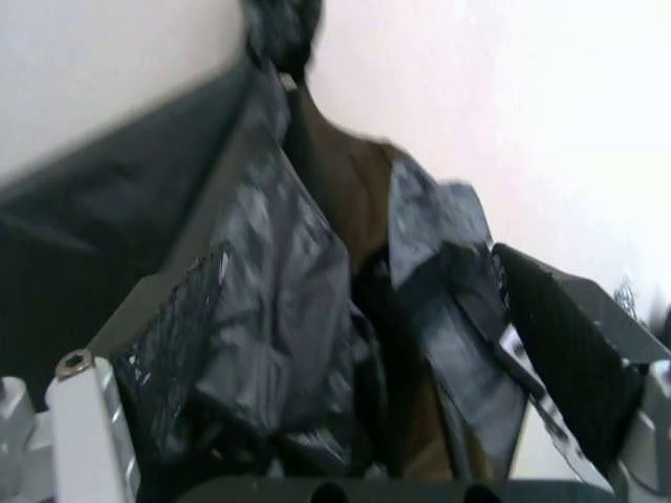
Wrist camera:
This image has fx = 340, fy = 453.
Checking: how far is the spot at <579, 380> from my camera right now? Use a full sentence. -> The spot at <579, 380> lies at roughly 3.4 inches from the camera.
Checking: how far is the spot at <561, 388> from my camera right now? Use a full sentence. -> The spot at <561, 388> lies at roughly 3.7 inches from the camera.
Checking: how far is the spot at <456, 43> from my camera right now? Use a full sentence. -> The spot at <456, 43> lies at roughly 15.7 inches from the camera.
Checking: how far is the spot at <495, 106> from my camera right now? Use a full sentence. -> The spot at <495, 106> lies at roughly 18.7 inches from the camera.
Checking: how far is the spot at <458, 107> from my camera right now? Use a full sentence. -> The spot at <458, 107> lies at roughly 16.7 inches from the camera.
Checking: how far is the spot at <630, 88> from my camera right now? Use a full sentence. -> The spot at <630, 88> lies at roughly 21.8 inches from the camera.
